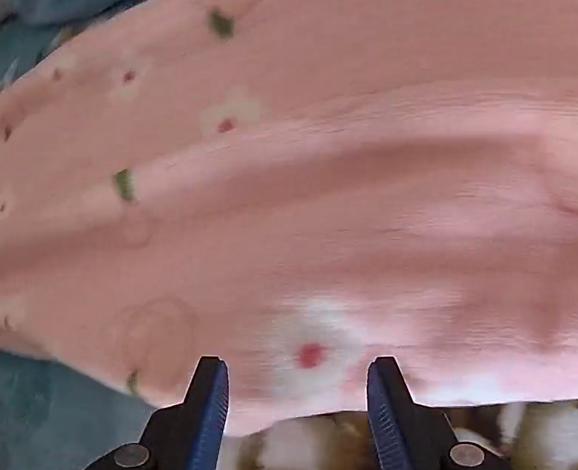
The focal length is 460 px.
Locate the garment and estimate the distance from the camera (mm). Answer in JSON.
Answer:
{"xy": [371, 158], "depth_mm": 159}

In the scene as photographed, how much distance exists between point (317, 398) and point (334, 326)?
2.5 centimetres

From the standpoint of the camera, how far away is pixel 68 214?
216mm

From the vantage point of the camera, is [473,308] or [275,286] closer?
[473,308]

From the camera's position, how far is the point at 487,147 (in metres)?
0.14

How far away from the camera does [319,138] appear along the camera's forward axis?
167 millimetres

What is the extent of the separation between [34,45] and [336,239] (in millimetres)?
414

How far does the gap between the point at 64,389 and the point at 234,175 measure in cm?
19.9

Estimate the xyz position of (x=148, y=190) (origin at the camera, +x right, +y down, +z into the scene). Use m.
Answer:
(-0.062, -0.020, 0.197)

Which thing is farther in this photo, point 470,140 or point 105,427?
point 105,427

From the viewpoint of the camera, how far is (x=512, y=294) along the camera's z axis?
0.13m

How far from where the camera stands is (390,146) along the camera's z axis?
6.17 inches

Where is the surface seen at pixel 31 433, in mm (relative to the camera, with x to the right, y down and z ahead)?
(-189, 142, 274)

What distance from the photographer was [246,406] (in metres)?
0.15

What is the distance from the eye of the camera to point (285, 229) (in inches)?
6.61

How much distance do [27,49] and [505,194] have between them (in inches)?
18.44

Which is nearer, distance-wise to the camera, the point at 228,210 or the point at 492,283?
the point at 492,283

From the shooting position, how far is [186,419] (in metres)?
0.09
